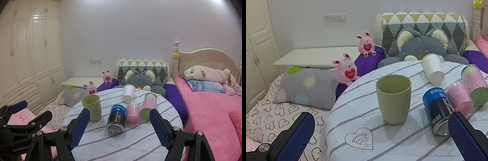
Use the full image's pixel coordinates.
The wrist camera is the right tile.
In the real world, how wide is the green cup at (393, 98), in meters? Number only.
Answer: 0.07
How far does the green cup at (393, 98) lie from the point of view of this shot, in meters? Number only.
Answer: 0.33
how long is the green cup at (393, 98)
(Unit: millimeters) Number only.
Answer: 124
